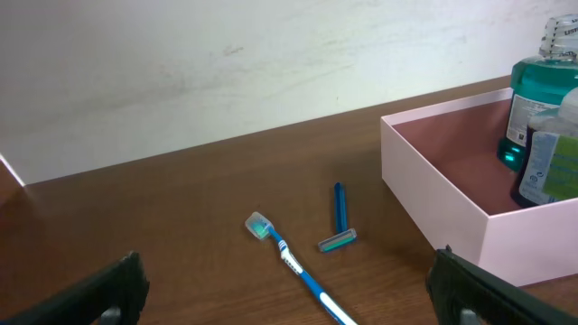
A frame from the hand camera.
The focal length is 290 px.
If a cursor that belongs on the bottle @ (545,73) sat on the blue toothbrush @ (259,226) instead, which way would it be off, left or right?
left
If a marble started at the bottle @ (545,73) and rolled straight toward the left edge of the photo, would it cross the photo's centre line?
yes
